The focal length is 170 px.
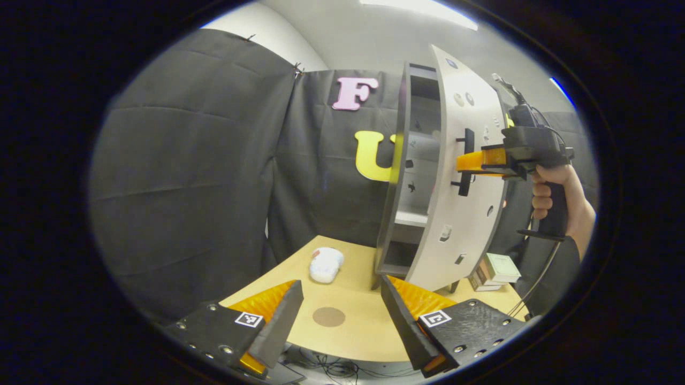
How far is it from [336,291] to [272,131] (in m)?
1.053

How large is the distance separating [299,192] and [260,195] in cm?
25.0

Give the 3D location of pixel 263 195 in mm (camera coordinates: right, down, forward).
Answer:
(-489, 5, 989)

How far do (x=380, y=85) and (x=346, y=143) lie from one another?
516 mm

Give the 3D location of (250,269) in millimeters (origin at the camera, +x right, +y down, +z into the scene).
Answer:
(-591, 544, 899)

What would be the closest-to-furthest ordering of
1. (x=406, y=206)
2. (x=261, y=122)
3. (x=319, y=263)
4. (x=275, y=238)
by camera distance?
1. (x=319, y=263)
2. (x=406, y=206)
3. (x=261, y=122)
4. (x=275, y=238)

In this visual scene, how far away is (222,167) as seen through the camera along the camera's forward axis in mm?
680

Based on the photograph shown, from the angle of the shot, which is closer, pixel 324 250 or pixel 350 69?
pixel 324 250

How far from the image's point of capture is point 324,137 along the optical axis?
982 millimetres

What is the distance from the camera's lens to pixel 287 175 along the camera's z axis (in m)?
1.047

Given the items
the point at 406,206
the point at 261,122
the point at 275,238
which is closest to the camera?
the point at 406,206

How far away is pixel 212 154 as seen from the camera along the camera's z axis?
600mm

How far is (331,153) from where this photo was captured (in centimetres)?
98.3

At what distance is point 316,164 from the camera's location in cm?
101.1

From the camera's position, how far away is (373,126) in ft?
3.016

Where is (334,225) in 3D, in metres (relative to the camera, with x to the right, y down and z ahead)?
(-0.041, 0.213, 1.047)

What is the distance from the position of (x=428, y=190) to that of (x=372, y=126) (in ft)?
1.723

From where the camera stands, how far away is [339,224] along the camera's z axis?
1037mm

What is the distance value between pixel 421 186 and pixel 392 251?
36.2 centimetres

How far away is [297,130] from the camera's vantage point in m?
0.994

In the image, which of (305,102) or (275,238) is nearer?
(305,102)

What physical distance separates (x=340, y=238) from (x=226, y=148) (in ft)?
2.907

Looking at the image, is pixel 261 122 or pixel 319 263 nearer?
pixel 319 263
